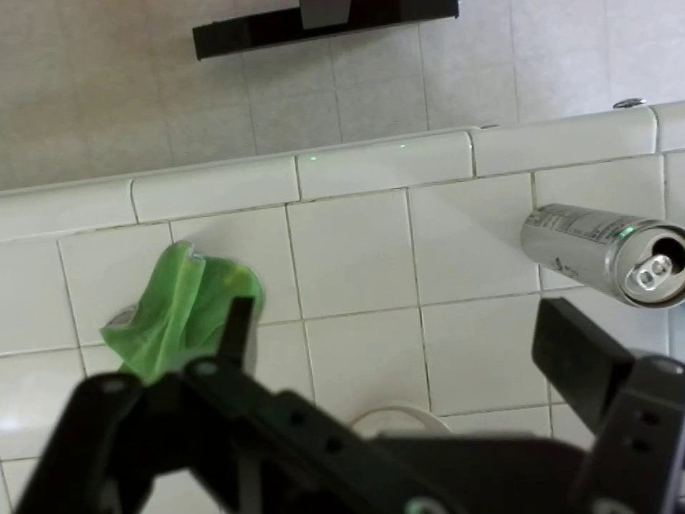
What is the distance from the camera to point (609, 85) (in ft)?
4.607

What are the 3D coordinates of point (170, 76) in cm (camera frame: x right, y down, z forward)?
(-45.2, -47.4, 134.0)

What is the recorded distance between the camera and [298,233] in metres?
0.483

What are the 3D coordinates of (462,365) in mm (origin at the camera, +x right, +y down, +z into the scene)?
(113, 103, 509)

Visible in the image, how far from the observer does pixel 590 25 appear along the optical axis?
54.10 inches

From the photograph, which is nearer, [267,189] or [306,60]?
[267,189]

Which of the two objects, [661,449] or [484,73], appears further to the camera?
[484,73]

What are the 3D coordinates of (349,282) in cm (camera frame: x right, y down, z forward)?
(0.6, 2.4, 49.2)

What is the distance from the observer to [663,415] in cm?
9.7

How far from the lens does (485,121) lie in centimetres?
140.7

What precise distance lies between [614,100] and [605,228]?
4.033ft

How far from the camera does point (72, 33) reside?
1307 millimetres

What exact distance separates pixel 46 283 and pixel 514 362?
0.454m

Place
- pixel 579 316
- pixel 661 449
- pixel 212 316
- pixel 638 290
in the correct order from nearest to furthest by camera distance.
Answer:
pixel 661 449 < pixel 579 316 < pixel 638 290 < pixel 212 316

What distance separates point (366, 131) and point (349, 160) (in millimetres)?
956

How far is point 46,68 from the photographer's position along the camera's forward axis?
1.320 metres

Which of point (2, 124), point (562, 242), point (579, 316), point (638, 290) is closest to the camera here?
point (579, 316)

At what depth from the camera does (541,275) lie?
49.5 centimetres

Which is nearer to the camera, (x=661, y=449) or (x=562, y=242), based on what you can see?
(x=661, y=449)

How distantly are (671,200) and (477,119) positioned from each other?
0.971 metres

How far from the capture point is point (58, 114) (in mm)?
1344

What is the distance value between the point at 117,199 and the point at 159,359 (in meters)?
0.153

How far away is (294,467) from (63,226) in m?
0.471
